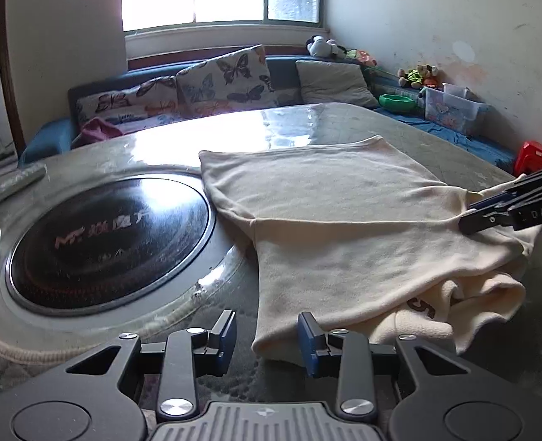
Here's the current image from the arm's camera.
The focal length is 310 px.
pixel (413, 98) depth from viewpoint	205 cm
range to the flat remote-like bar at (18, 181)	38 cm
pixel (390, 247) range from camera	24 cm
pixel (386, 54) vs the black round cooktop at (107, 238) nearer camera	The black round cooktop at (107, 238)
